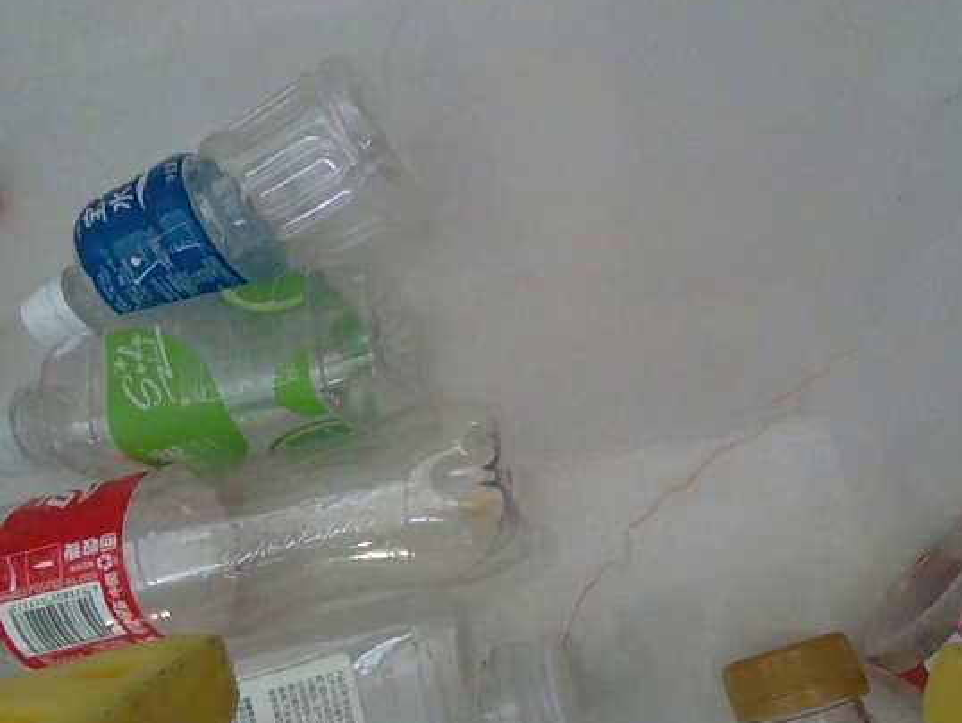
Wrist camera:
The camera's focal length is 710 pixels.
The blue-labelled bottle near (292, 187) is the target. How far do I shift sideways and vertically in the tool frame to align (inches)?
Left 4.0 inches; up 1.4 inches
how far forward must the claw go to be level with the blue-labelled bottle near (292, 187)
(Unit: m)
0.186 metres
